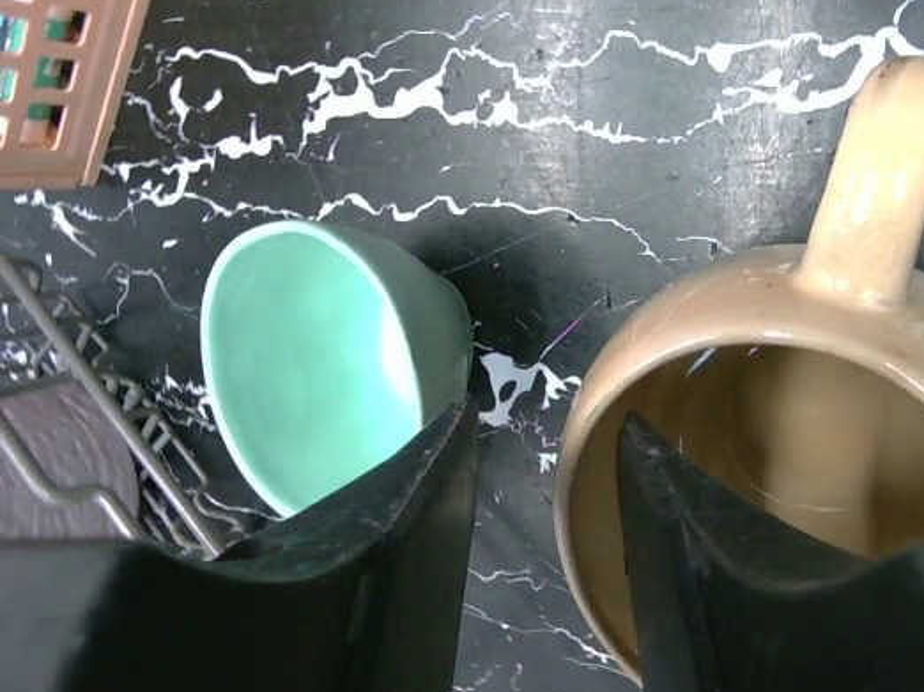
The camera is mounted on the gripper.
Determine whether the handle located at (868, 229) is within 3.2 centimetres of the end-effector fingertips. no
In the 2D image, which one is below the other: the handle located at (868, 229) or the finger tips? the finger tips
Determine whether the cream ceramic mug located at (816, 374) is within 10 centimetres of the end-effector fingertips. yes
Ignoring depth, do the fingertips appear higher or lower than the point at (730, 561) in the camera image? higher
